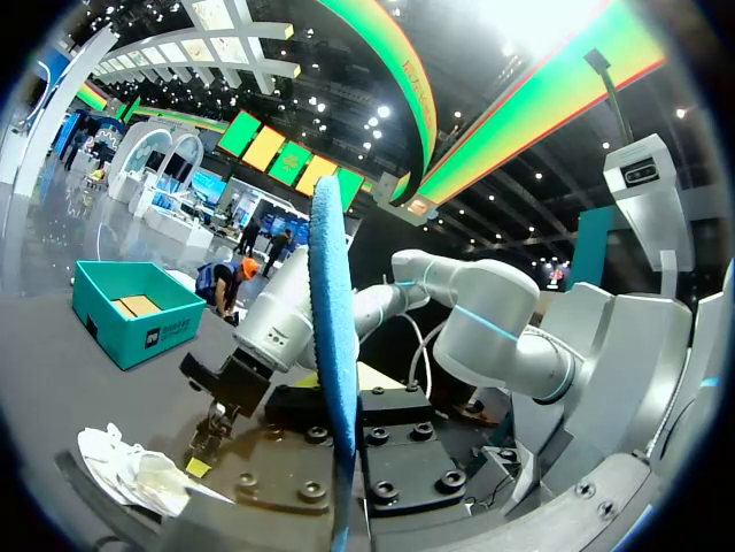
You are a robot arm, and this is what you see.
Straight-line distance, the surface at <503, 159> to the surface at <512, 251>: 4782 mm.
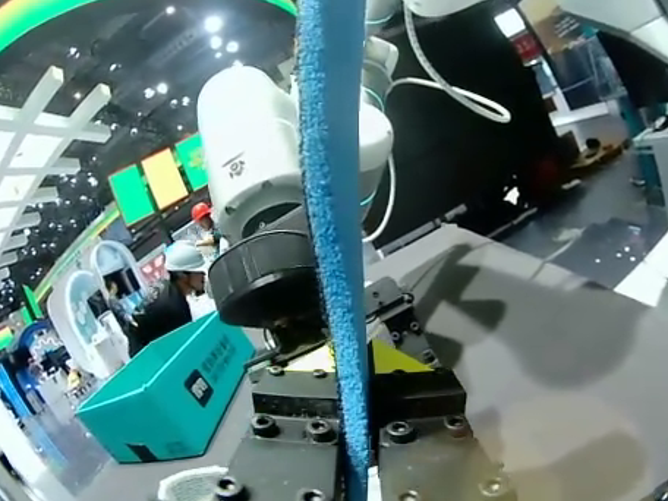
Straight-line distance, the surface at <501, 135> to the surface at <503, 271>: 2207 mm.
